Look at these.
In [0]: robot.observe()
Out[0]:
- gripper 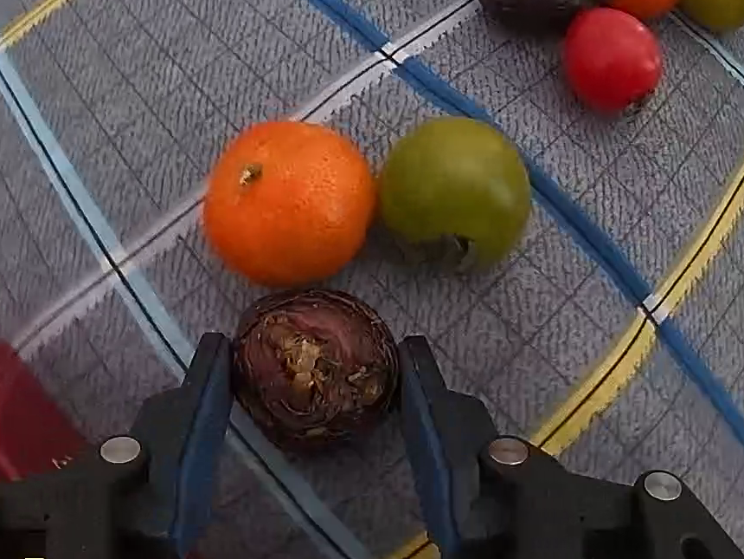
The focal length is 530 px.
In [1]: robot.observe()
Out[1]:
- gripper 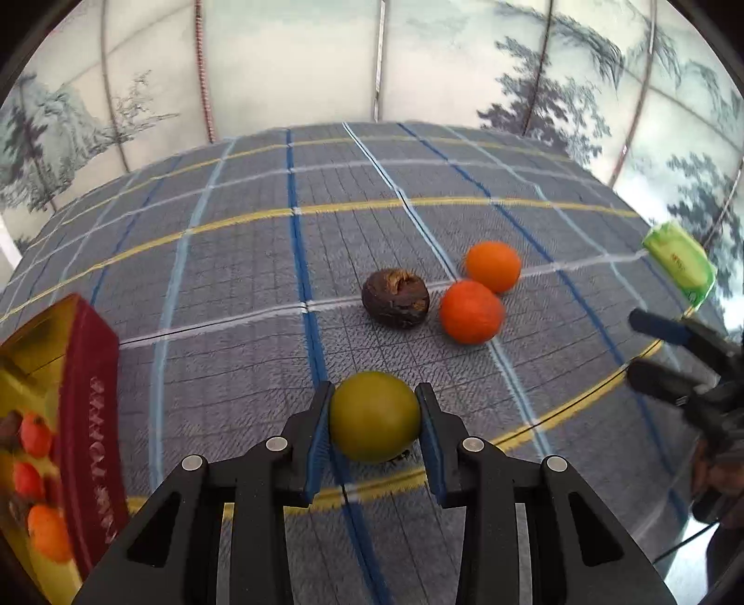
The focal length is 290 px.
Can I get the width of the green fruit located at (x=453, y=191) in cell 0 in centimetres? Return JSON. {"estimate_cm": 3.6}
